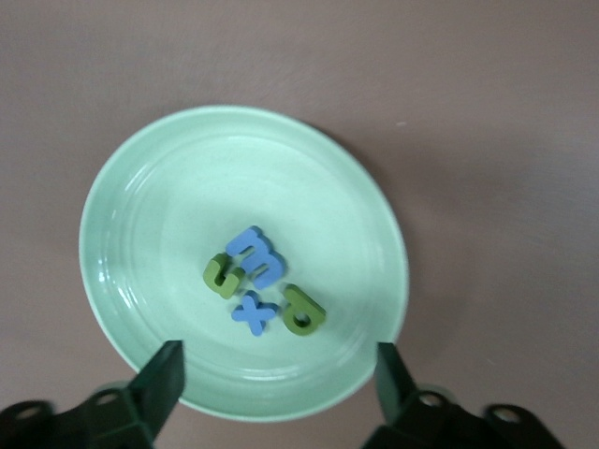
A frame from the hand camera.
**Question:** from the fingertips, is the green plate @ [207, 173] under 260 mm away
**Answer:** Yes.

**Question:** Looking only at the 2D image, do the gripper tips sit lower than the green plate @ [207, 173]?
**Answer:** Yes.

